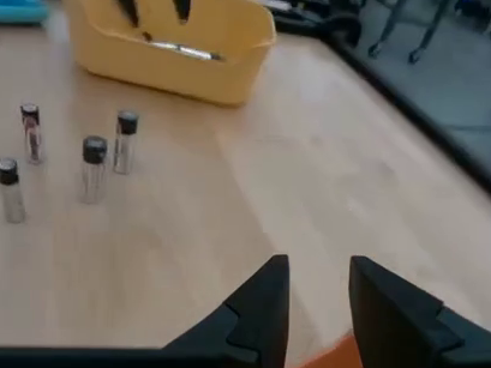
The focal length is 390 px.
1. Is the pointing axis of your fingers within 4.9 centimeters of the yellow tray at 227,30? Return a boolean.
False
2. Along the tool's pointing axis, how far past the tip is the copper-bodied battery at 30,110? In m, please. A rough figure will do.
0.16 meters.
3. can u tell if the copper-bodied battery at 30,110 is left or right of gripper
Left.
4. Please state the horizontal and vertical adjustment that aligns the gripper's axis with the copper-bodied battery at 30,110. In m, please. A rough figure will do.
0.18 meters to the left, 0.02 meters up.
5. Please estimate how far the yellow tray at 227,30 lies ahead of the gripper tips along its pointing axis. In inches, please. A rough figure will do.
16 inches.
